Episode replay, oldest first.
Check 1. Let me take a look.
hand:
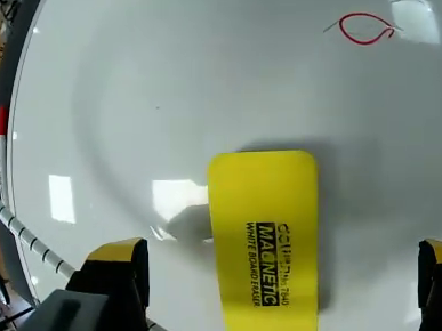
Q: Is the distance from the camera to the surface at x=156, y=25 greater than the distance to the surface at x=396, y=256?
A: Yes
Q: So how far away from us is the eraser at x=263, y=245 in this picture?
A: 10.3 centimetres
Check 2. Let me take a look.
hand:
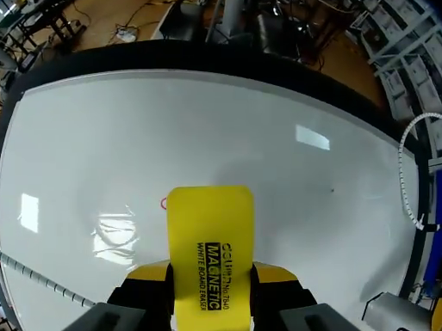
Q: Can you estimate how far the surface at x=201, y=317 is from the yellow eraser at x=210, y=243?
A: 4.8 centimetres
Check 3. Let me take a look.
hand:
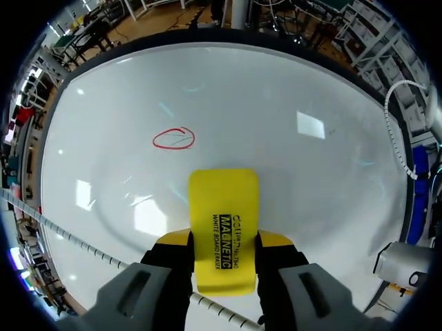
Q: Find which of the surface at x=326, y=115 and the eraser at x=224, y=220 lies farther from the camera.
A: The surface at x=326, y=115
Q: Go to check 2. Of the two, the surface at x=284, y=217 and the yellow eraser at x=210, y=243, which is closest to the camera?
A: The yellow eraser at x=210, y=243
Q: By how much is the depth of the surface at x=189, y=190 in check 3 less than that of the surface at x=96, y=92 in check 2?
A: 9.1 centimetres
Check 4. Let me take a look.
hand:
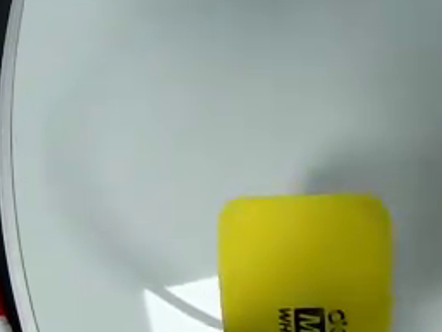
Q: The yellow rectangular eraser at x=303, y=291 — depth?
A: 8.9 centimetres
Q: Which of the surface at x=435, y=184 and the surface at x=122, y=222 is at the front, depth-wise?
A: The surface at x=435, y=184
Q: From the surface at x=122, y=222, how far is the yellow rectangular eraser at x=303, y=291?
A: 13.6 centimetres
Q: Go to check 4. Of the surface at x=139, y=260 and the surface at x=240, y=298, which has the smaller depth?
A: The surface at x=240, y=298
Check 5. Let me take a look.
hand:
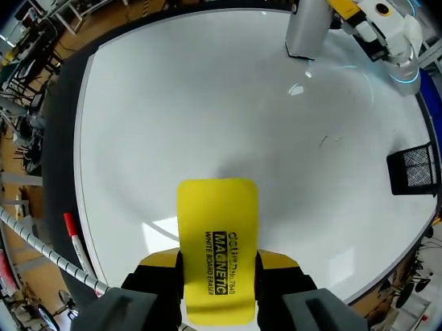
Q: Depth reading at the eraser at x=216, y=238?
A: 8.6 centimetres
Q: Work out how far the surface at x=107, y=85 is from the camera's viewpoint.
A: 20.7 centimetres
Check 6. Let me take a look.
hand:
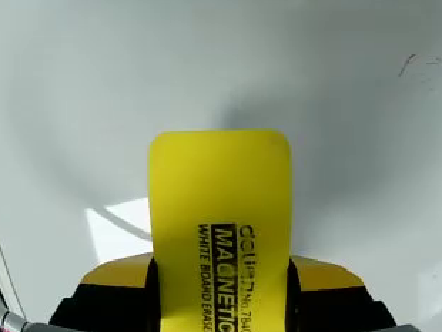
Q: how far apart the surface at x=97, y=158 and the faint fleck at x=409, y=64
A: 22.8 centimetres
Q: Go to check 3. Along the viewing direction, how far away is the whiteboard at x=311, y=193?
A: 12.4 centimetres
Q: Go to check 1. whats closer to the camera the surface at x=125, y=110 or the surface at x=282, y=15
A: The surface at x=282, y=15
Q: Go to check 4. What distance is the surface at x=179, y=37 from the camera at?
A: 21.1 centimetres
